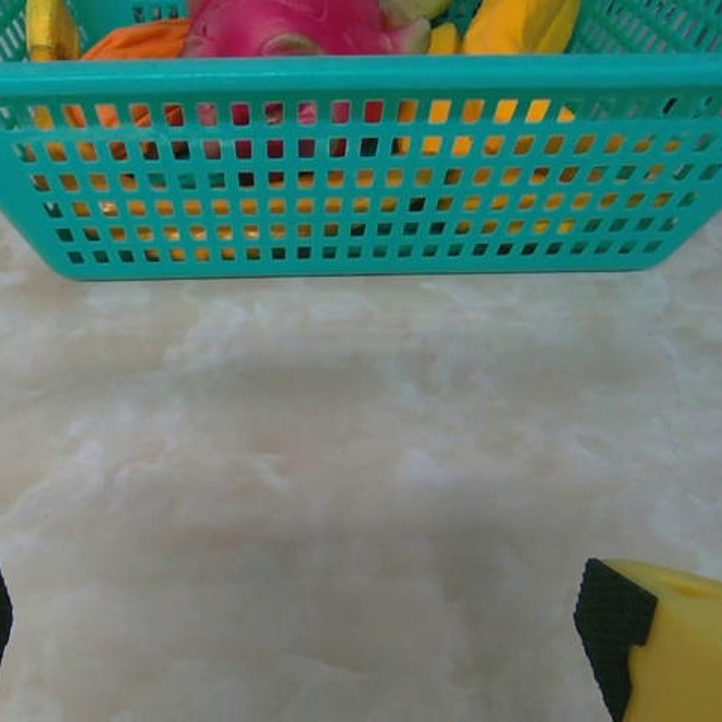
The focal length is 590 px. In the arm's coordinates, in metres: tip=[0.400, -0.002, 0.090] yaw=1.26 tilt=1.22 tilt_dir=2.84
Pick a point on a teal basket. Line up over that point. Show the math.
Teal basket: at (585, 158)
Where the gripper would land: below the image
Gap right in the image ≈ 0.101 m
Gap up in the image ≈ 0.155 m
Image right, in the arm's axes = (cos(yaw), sin(yaw)) = (cos(1.26), sin(1.26)) = (0.306, 0.952)
Image up, in the arm's axes = (-sin(yaw), cos(yaw)) = (-0.952, 0.306)
Move = gap right × image right + gap up × image up = 0.101 × (0.306, 0.952) + 0.155 × (-0.952, 0.306) = (-0.117, 0.144) m
New position = tip + move = (0.400, -0.002) + (-0.117, 0.144) = (0.283, 0.142) m
Distance to move = √((-0.117)² + 0.144²) = 0.186 m
Lined up before the move (within 0.02 m)? 0.186 ≥ 0.02, so no
